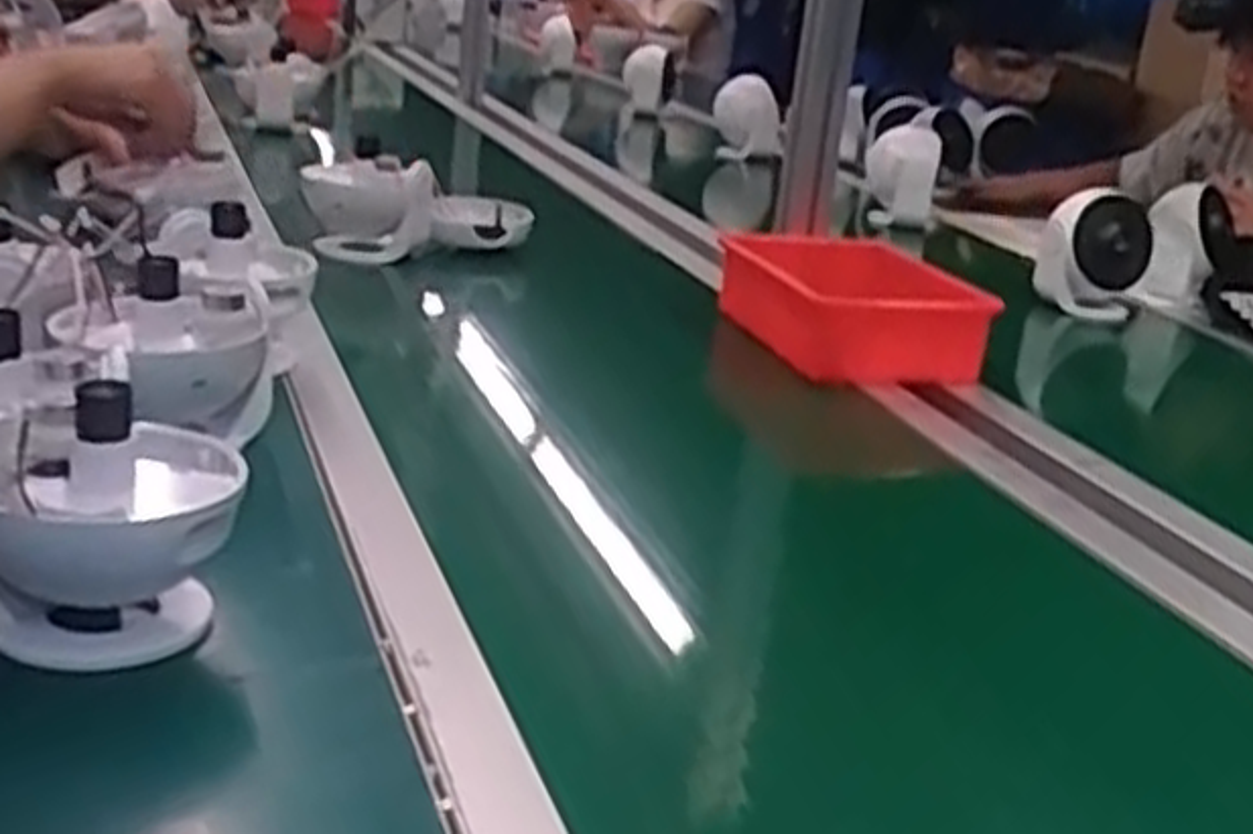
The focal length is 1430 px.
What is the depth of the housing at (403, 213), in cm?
142.1
